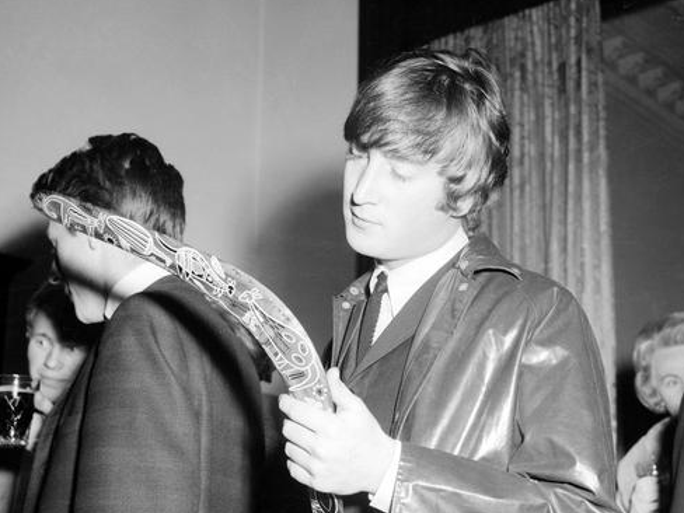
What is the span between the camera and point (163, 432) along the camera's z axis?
4.83 ft

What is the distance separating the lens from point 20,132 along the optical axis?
3.54 metres

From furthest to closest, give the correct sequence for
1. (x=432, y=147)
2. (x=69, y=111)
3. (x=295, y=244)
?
(x=295, y=244)
(x=69, y=111)
(x=432, y=147)

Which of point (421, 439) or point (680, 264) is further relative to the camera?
point (680, 264)

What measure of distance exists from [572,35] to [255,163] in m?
1.62

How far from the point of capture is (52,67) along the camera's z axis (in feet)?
12.2

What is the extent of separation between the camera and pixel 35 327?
2.73 meters

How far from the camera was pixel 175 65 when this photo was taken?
14.1 ft

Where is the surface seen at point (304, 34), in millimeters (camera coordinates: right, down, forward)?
(-181, -1089, 4677)

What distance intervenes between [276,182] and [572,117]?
144cm

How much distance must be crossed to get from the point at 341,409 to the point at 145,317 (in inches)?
22.8

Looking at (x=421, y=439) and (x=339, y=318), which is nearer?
(x=421, y=439)

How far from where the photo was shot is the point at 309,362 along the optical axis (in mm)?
1108

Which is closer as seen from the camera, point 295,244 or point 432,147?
point 432,147

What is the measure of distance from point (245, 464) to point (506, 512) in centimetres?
70

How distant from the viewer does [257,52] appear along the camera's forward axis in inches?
189

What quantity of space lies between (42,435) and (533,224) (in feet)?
8.87

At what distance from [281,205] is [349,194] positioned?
3221 millimetres

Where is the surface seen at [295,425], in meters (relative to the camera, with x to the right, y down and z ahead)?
(-0.05, 0.19, 1.08)

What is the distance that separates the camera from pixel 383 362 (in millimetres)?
1380

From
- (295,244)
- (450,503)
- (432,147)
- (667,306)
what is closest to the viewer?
(450,503)

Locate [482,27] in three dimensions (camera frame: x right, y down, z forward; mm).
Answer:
(636, -1033, 4273)

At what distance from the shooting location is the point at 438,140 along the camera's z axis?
134cm
